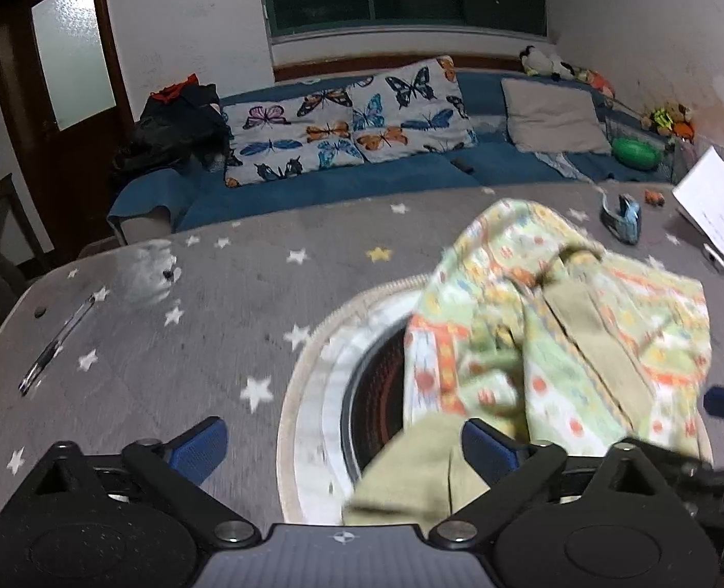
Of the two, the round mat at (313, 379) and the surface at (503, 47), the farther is the surface at (503, 47).
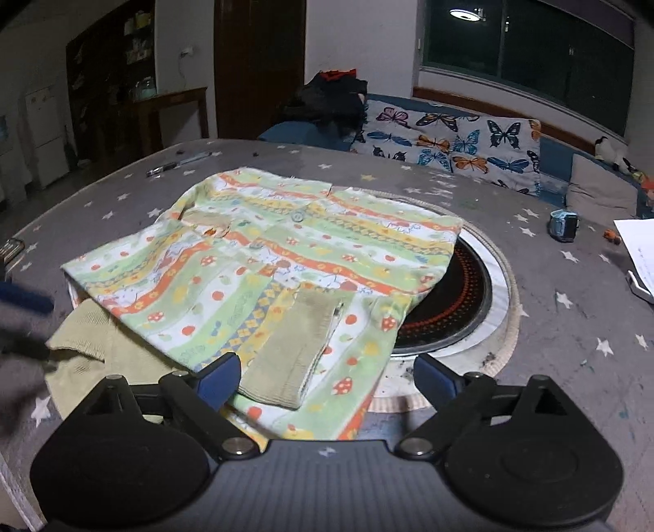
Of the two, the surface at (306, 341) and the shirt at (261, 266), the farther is the shirt at (261, 266).
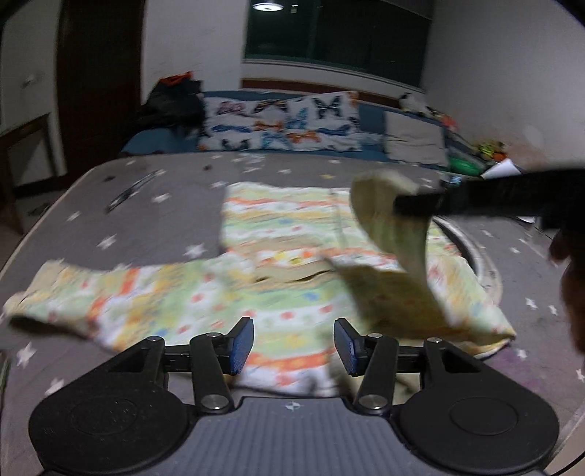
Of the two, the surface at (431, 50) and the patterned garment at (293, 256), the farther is the surface at (431, 50).
